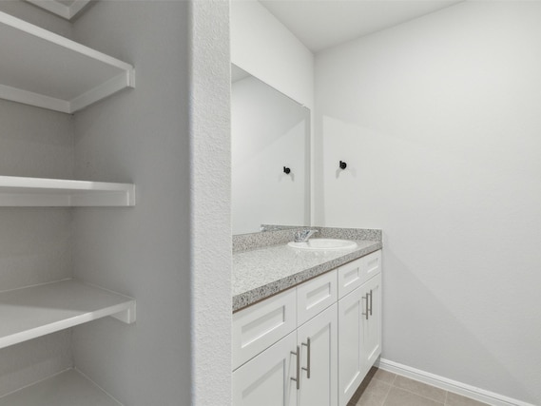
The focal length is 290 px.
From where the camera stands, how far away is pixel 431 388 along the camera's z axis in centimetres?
183

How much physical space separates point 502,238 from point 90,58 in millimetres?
2121

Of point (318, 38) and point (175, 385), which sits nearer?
point (175, 385)

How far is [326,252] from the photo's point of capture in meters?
1.59

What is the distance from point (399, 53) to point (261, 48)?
0.99 m

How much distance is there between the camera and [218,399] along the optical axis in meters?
0.71

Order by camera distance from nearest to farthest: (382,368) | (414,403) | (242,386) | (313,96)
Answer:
(242,386), (414,403), (382,368), (313,96)

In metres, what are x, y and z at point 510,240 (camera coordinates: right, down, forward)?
(1.42, 0.22, 1.64)

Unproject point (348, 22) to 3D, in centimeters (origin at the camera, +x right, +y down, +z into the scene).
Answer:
(56, -128, 202)

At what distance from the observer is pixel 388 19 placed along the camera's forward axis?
197cm

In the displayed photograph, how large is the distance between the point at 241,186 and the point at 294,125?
2.63ft

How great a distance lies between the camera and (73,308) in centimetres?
69

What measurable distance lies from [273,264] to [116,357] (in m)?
0.68

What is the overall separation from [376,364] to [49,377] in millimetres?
1977

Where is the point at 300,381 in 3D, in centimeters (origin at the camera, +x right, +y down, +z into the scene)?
(12, 72, 115)

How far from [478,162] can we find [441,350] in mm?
1237

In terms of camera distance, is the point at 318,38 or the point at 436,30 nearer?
the point at 436,30

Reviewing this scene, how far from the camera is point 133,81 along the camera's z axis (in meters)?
0.75

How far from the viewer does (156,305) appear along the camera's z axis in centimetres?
70

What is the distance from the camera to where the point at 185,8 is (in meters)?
0.63

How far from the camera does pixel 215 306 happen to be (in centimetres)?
70

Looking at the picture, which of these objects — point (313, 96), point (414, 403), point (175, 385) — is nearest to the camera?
point (175, 385)
